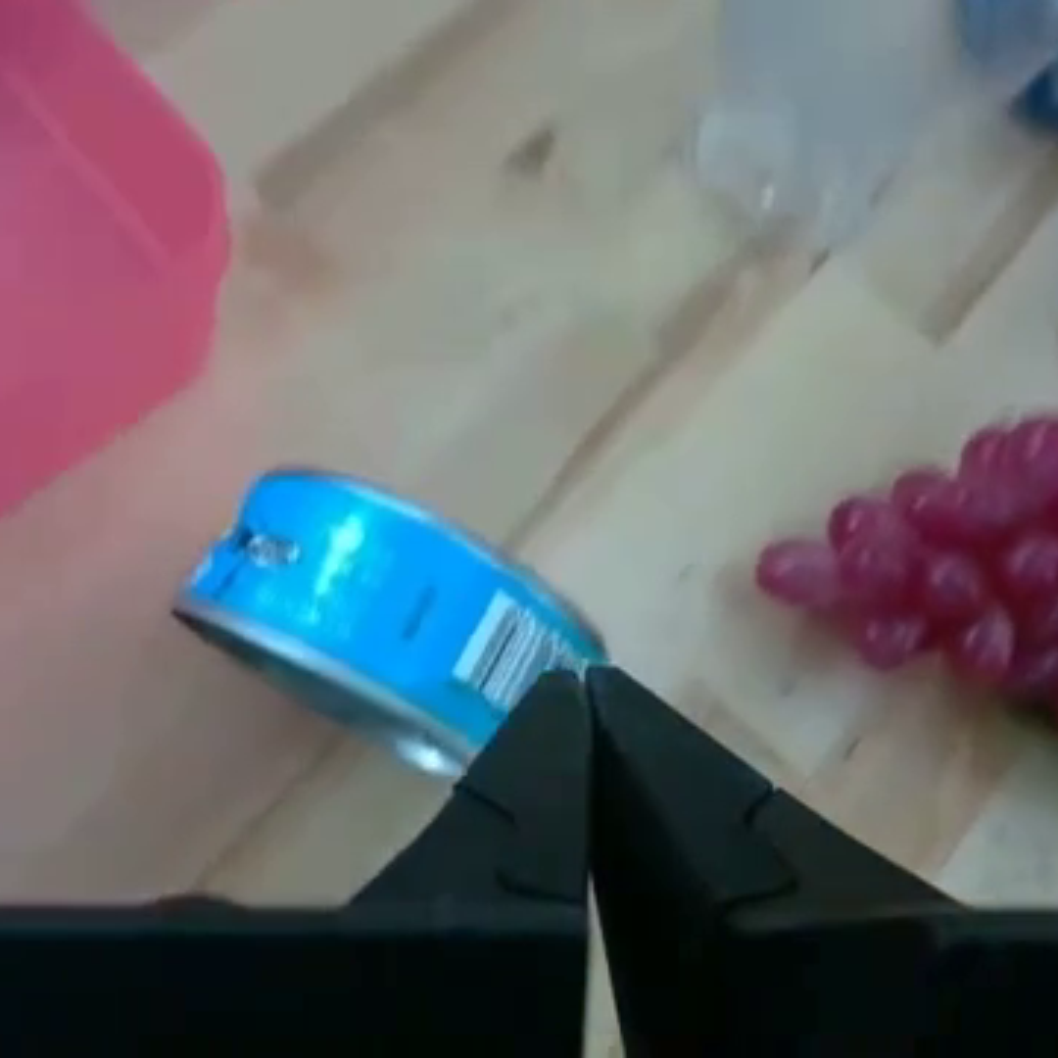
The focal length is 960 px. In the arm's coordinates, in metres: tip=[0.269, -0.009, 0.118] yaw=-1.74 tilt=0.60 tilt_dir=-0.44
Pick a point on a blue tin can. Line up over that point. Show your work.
Blue tin can: at (383, 612)
Where the gripper would land: (450, 732)
Error right in the image ≈ -0.020 m
Error up in the image ≈ 0.017 m
Image right, in the arm's axes = (cos(yaw), sin(yaw)) = (cos(-1.74), sin(-1.74)) = (-0.168, -0.986)
Image up, in the arm's axes = (-sin(yaw), cos(yaw)) = (0.986, -0.168)
Move = error right * image right + error up * image up = -0.020 * (-0.168, -0.986) + 0.017 * (0.986, -0.168) = (0.020, 0.017) m
Target = tip + move = (0.269, -0.009) + (0.020, 0.017) = (0.289, 0.008) m
Distance to move = sqrt(0.020^2 + 0.017^2) = 0.026 m
Lined up before the move (within 0.02 m)? 0.026 >= 0.02, so no
